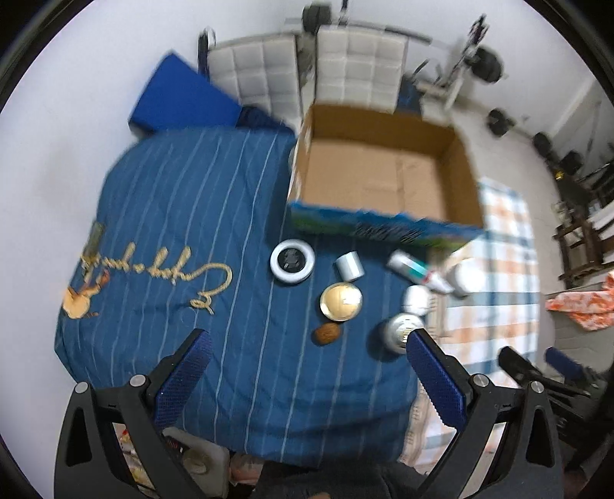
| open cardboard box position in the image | 384,180 |
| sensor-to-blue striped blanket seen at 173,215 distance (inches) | 16.9 |
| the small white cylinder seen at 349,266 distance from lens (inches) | 14.7 |
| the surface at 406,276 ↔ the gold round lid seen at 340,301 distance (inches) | 5.1 |
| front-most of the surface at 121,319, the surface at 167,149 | surface at 121,319 |
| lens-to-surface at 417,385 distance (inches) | 12.9 |
